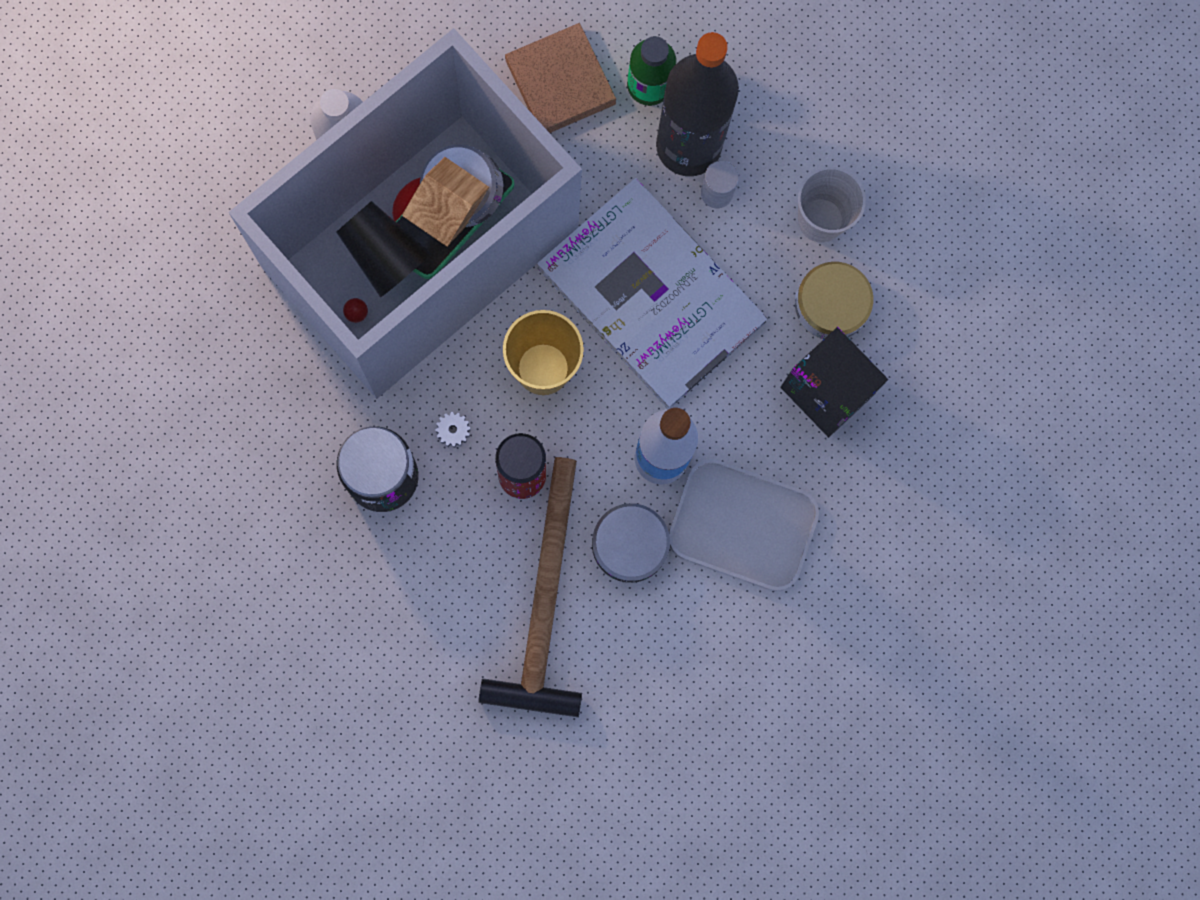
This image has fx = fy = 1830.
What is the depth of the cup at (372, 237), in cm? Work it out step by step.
Physical size: about 8.2 cm
Endpoints: (353, 216), (406, 276)
Size in pixels = sqrt((406 - 353)^2 + (276 - 216)^2) = 80 px
Depth = focal length * physical size / size in pixels = 1830 * 8.2 / 80 = 187.6 cm
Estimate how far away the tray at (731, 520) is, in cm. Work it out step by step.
Physical size: about 15.1 cm
Endpoints: (679, 502), (807, 547)
Size in pixels = sqrt((807 - 679)^2 + (547 - 502)^2) = 136 px
Depth = focal length * physical size / size in pixels = 1830 * 15.1 / 136 = 203.2 cm
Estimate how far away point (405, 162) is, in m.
2.082
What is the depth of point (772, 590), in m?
2.020
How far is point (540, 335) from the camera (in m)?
2.025
